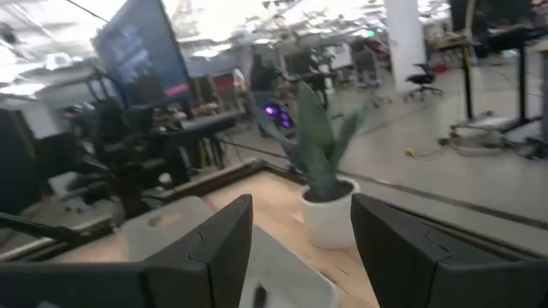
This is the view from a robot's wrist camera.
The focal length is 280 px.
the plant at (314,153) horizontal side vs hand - right
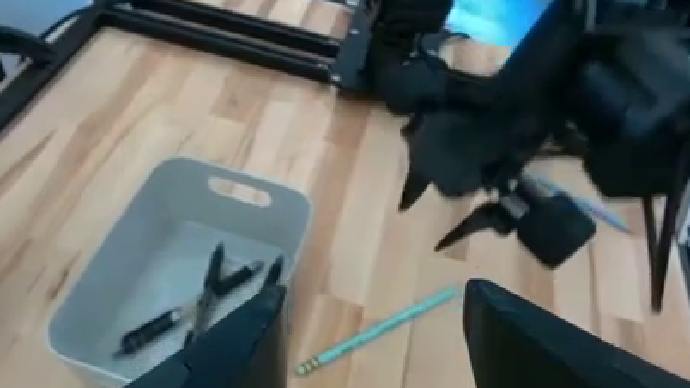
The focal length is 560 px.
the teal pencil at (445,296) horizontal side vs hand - right
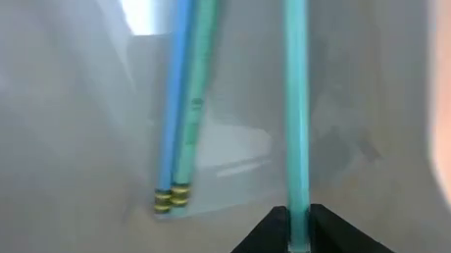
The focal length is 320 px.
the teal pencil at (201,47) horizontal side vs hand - left
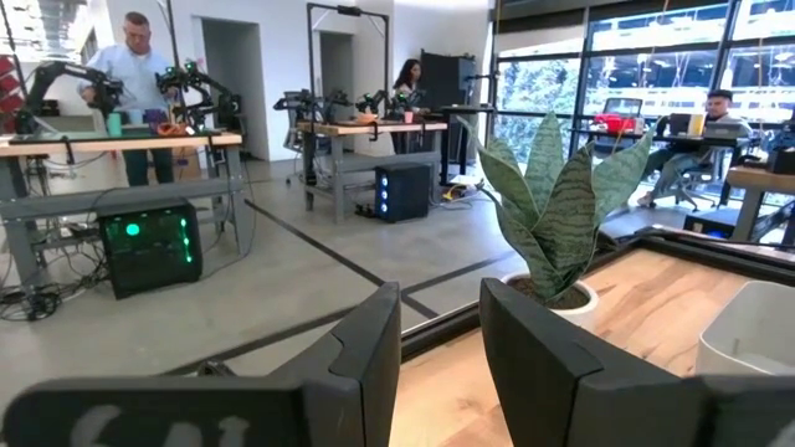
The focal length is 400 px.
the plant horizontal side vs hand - right
